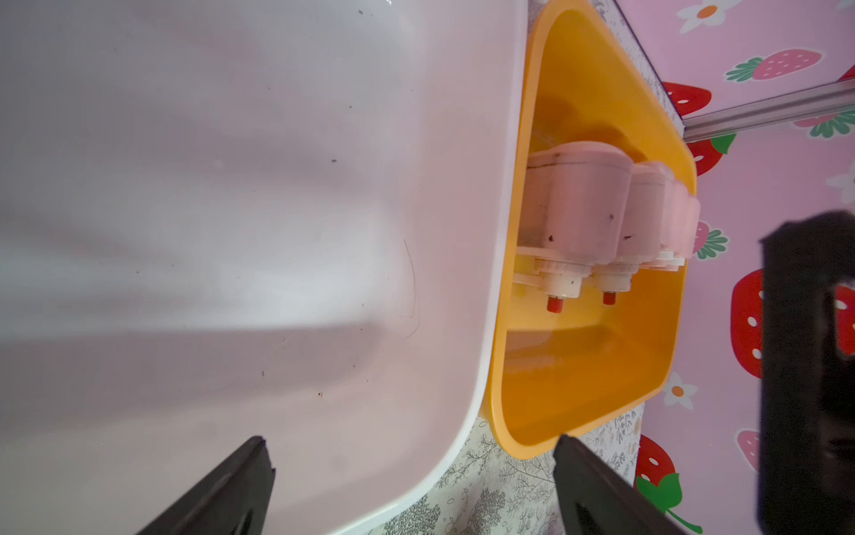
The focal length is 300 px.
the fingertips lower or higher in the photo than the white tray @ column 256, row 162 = lower
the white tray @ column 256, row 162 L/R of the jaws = left
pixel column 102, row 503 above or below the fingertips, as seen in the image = below
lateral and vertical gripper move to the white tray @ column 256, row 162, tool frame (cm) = left: 7 / up: 7
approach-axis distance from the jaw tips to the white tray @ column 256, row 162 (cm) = 8
